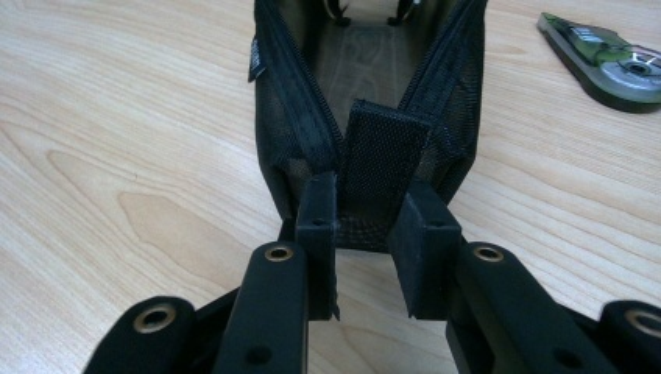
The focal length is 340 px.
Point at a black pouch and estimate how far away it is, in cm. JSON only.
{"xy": [368, 81], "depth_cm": 21.6}
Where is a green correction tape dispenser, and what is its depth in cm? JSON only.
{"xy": [613, 66], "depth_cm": 20.0}
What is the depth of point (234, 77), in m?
0.225
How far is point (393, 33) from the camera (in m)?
0.247
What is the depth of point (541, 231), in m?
0.152
